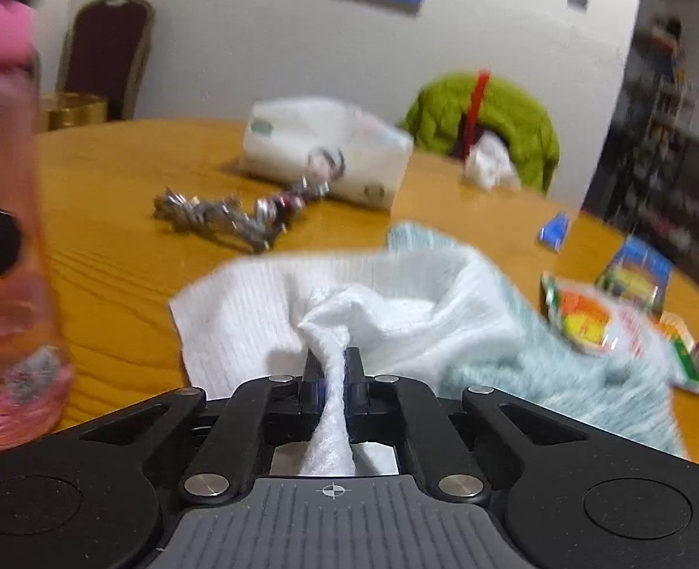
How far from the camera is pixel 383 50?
1387mm

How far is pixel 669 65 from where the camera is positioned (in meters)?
2.245

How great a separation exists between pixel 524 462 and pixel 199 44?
175.7 centimetres

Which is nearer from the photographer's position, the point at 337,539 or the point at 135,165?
the point at 337,539

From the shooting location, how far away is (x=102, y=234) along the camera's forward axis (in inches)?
11.82

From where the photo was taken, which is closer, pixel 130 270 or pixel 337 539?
pixel 337 539

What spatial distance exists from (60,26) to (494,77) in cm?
176.2

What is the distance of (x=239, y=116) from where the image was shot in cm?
155.5

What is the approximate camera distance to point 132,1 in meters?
1.276

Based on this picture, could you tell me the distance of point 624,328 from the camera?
0.305 m

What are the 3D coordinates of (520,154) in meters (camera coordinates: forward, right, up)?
(1.301, 0.560, 0.423)

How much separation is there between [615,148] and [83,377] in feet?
10.808

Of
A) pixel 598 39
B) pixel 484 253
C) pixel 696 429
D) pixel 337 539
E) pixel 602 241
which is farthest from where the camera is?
pixel 598 39

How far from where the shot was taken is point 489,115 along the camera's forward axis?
4.202ft

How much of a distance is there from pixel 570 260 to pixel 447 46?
1.260m

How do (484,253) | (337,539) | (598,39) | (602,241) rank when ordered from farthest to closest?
(598,39)
(602,241)
(484,253)
(337,539)

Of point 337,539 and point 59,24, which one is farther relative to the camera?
point 59,24

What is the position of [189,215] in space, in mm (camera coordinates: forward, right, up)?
(315, -123, 53)

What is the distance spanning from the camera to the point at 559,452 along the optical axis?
64 millimetres

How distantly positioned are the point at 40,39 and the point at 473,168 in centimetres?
177.6

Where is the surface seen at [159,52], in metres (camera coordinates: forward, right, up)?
(1.432, -0.753, 0.922)

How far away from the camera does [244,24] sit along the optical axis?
4.490 feet

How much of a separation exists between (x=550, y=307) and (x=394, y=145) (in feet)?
0.678
